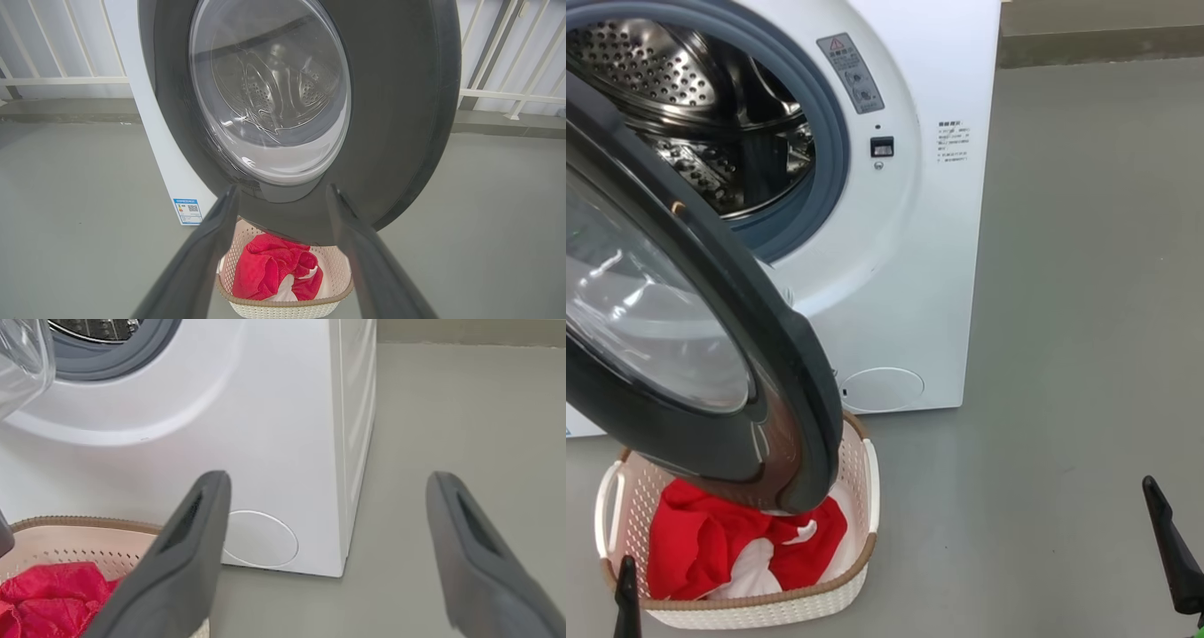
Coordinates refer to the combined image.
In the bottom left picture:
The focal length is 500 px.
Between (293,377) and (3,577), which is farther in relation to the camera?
(3,577)

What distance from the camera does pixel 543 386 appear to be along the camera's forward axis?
0.94 m

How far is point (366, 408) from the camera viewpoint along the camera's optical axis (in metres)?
0.74

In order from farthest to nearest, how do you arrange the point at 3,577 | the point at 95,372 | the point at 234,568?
the point at 234,568 → the point at 3,577 → the point at 95,372

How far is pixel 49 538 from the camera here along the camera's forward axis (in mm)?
613

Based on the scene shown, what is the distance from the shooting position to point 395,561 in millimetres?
660

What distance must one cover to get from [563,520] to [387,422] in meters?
0.34

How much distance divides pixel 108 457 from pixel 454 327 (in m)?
0.84

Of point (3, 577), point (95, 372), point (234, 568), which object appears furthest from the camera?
point (234, 568)

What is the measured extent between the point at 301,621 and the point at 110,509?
0.27 meters

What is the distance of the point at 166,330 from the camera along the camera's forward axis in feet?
1.54

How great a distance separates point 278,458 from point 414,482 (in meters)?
0.32

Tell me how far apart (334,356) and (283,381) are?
5.3 centimetres

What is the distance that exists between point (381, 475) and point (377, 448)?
7.1 centimetres

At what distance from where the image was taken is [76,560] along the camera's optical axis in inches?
24.48

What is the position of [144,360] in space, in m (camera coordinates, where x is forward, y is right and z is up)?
(0.502, -0.141, 0.120)

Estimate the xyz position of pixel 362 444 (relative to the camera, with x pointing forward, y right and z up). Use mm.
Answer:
(729, 116, 50)

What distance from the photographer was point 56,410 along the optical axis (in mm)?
579

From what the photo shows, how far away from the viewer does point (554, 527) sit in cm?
67.1

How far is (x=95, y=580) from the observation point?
0.57 m

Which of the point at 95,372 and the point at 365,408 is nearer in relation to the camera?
the point at 95,372

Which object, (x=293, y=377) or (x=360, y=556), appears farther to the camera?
(x=360, y=556)

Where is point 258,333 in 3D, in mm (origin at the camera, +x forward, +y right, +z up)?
(431, -23, 128)
